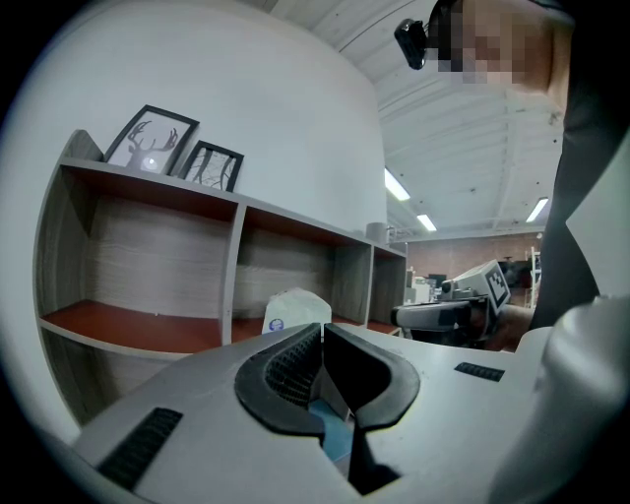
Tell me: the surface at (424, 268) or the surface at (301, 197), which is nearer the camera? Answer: The surface at (301, 197).
